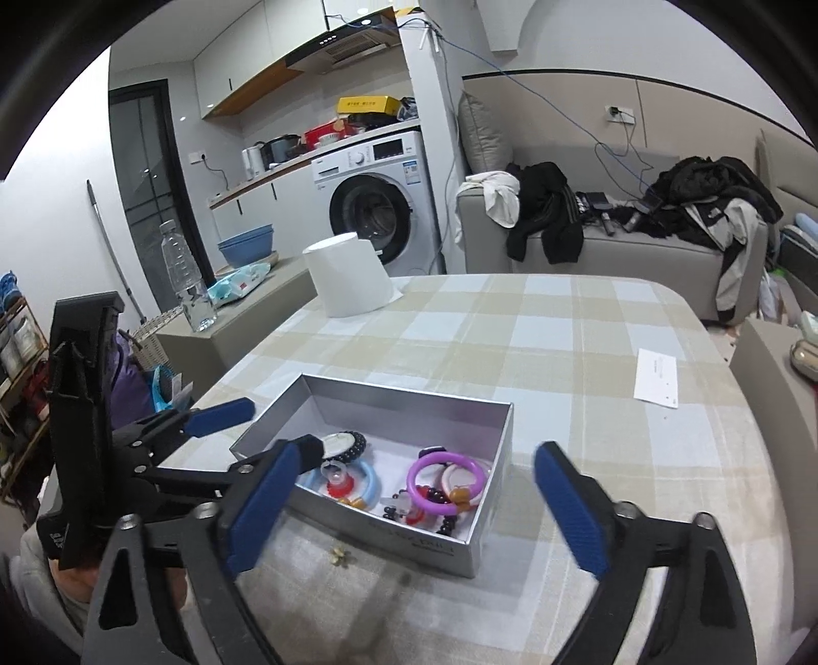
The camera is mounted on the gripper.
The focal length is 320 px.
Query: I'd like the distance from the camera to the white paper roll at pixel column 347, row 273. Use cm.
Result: 47.5 centimeters
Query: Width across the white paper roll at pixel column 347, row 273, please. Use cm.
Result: 11.5 centimeters
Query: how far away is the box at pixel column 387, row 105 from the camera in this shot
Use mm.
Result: 1158 millimeters
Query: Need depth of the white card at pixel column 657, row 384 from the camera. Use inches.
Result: 9.8 inches
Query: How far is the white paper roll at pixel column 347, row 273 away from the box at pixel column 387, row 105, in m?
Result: 1.271 meters
